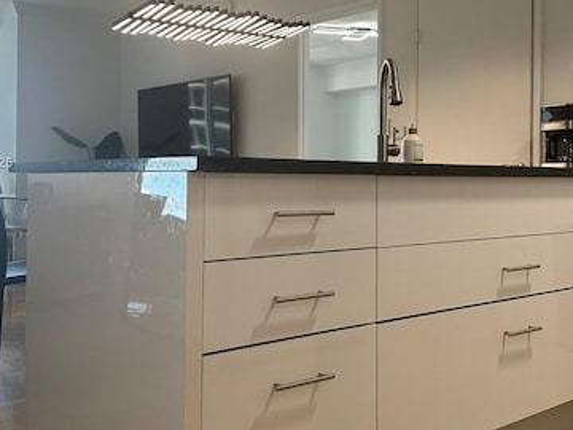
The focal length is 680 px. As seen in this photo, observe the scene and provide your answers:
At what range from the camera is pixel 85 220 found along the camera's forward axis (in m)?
1.67

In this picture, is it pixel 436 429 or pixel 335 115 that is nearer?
pixel 436 429

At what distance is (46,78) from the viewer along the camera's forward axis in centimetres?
748

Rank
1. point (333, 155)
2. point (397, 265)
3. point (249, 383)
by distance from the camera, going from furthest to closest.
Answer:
point (333, 155) → point (397, 265) → point (249, 383)

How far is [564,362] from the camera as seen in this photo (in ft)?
6.95

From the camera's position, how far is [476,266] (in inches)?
72.7

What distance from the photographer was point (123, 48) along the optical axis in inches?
313

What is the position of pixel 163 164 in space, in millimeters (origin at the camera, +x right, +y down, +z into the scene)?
(-241, -99, 1341)

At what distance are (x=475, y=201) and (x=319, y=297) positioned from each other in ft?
1.96

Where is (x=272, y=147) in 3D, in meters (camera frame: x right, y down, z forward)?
(-0.11, -0.58, 5.78)

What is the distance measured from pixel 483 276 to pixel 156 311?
3.07ft

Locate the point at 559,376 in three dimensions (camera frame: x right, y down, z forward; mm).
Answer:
(843, 496, 2104)

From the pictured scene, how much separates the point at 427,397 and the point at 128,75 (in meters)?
6.87

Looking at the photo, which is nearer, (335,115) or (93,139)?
(93,139)

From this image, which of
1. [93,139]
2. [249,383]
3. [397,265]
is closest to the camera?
[249,383]

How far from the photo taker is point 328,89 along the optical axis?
11.2 metres

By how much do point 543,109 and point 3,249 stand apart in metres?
2.72

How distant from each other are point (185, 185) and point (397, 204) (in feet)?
1.91

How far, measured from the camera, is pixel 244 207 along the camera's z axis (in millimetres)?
1360

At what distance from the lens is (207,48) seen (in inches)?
258

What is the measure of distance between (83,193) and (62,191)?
13cm

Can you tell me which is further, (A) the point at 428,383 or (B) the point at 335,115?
(B) the point at 335,115

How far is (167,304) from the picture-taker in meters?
1.34
